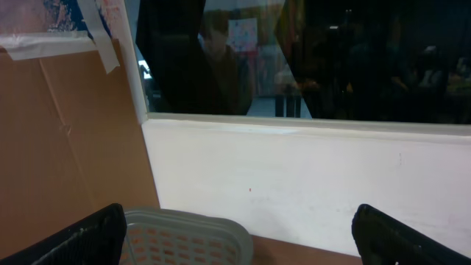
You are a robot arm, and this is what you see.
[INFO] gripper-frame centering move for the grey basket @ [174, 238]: 12.1 cm to the left, 31.0 cm down
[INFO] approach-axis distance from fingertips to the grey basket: 25.0 cm
